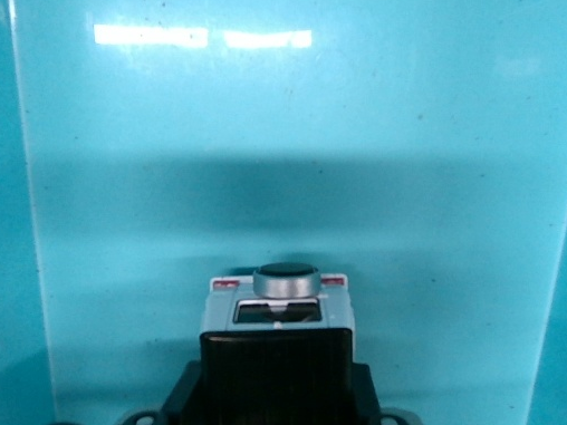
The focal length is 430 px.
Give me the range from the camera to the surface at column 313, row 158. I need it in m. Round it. 0.17
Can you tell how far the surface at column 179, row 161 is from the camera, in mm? 164
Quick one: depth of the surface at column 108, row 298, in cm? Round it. 17
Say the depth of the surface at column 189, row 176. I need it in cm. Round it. 17
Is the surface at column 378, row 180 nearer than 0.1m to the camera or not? no
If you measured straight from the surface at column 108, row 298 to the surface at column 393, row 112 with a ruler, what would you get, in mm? 133
